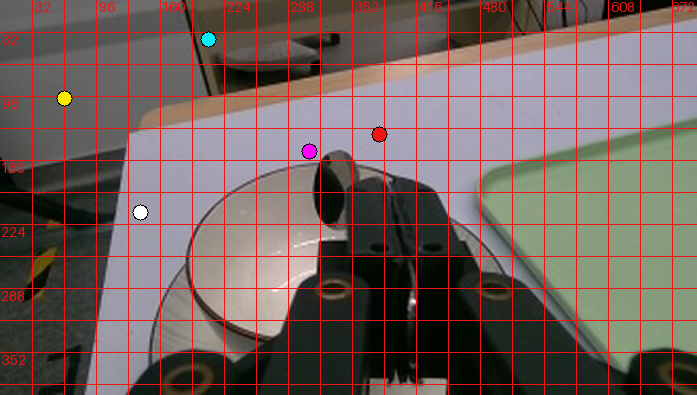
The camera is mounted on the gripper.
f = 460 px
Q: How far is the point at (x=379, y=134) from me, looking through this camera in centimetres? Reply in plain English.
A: It's about 41.2 cm away.
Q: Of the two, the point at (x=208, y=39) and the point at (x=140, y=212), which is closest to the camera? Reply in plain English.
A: The point at (x=140, y=212) is the nearer one.
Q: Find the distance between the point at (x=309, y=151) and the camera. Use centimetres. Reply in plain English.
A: About 39.9 cm.
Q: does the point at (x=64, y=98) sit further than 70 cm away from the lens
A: yes
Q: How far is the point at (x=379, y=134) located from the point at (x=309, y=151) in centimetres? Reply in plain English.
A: Around 6.5 cm.
